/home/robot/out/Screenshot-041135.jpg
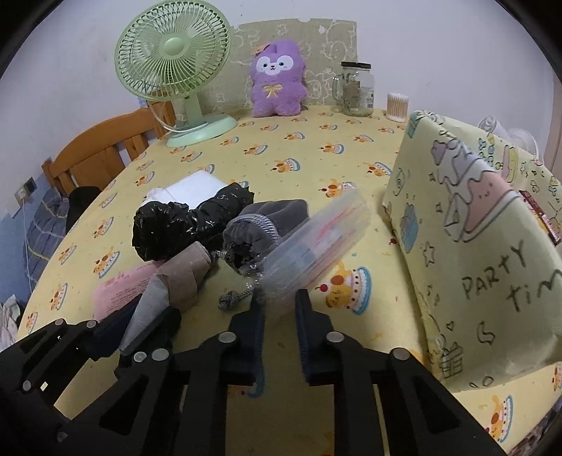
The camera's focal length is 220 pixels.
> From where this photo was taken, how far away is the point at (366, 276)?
The estimated depth of the point at (366, 276) from the camera is 0.141 meters.
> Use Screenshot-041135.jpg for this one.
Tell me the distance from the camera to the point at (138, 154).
The camera sees the point at (138, 154) at a depth of 0.607 meters.
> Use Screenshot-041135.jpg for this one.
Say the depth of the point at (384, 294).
The range from the camera to the point at (384, 294) is 0.129 meters.
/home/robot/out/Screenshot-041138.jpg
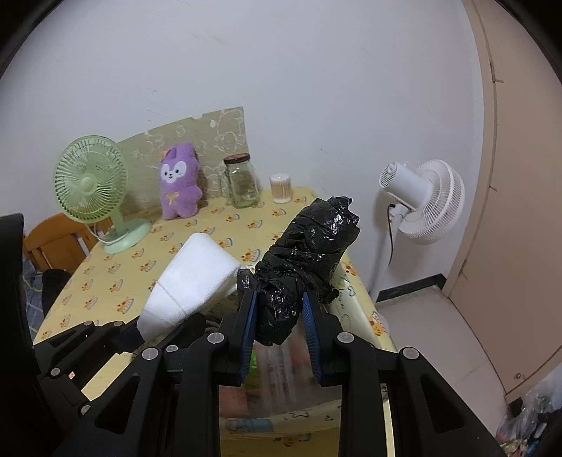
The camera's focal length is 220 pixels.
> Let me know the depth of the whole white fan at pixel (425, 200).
The distance from the camera to the whole white fan at pixel (425, 200) comes out to 0.531 meters.
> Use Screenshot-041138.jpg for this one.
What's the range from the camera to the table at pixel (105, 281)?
The table at pixel (105, 281) lies at roughly 0.369 meters from the camera.
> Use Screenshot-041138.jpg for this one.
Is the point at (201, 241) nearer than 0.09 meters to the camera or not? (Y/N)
N
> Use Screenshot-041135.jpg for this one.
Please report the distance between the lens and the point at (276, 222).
The distance between the lens and the point at (276, 222) is 0.131 meters.
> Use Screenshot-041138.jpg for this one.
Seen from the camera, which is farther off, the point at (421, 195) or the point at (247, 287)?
Comparing how far the point at (421, 195) and the point at (247, 287) are from the camera, the farther is the point at (421, 195).
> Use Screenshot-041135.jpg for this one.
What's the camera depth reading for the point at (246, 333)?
The distance between the lens and the point at (246, 333) is 0.083 meters.
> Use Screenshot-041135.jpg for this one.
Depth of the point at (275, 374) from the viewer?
The distance between the lens and the point at (275, 374) is 0.102 meters.
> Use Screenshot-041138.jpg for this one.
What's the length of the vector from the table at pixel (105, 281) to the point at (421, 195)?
As the crow flies, the table at pixel (105, 281) to the point at (421, 195) is 0.864 meters.
